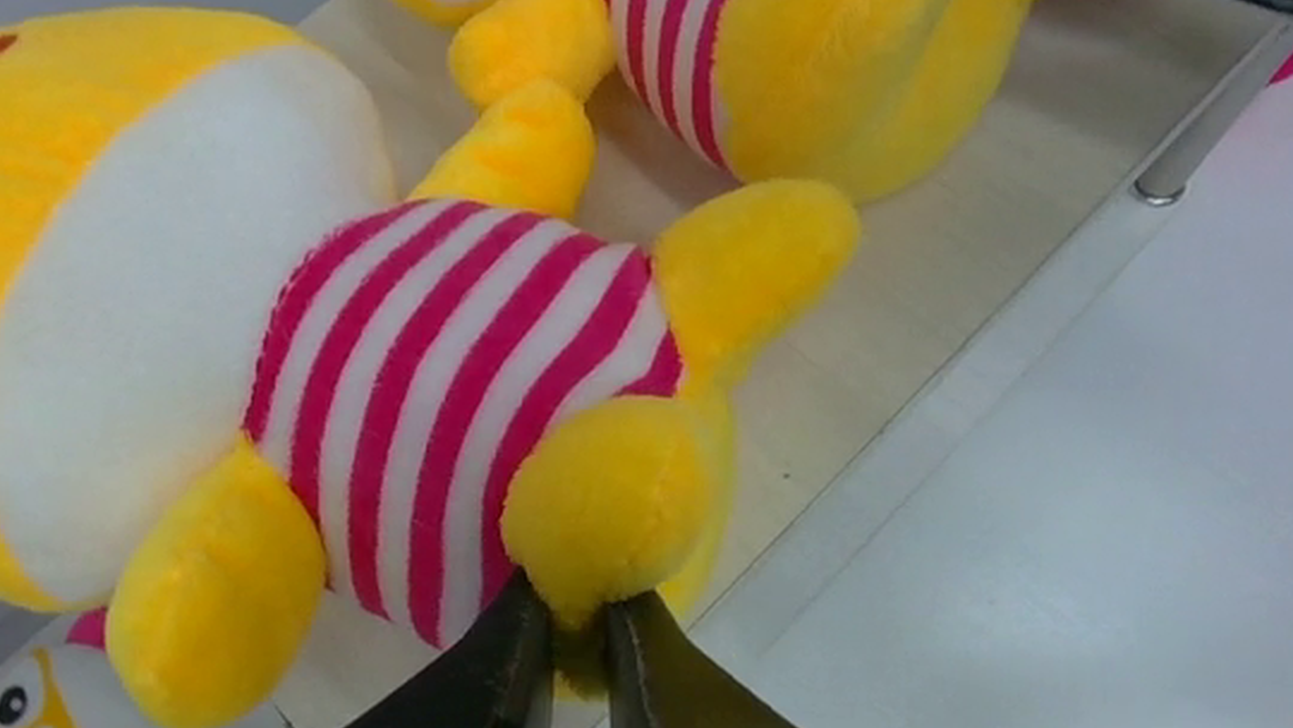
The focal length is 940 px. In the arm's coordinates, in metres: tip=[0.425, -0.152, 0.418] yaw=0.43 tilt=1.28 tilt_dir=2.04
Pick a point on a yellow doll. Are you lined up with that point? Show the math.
Yellow doll: pixel (142, 358)
Going straight down, the gripper lands at: (578, 588)
Gap right in the picture: about -0.064 m
Gap up in the picture: about 0.031 m
Picture right, in the arm's axes = (cos(yaw), sin(yaw)) = (cos(0.43), sin(0.43)) = (0.909, 0.417)
Picture up, in the arm's axes = (-sin(yaw), cos(yaw)) = (-0.417, 0.909)
Move = gap right * picture right + gap up * picture up = -0.064 * (0.909, 0.417) + 0.031 * (-0.417, 0.909) = (-0.071, 0.001) m
Target = tip + move = (0.425, -0.152) + (-0.071, 0.001) = (0.354, -0.151) m
Distance to move = sqrt((-0.071)^2 + 0.001^2) = 0.071 m
Lined up (within 0.02 m)? 0.071 >= 0.02, so no
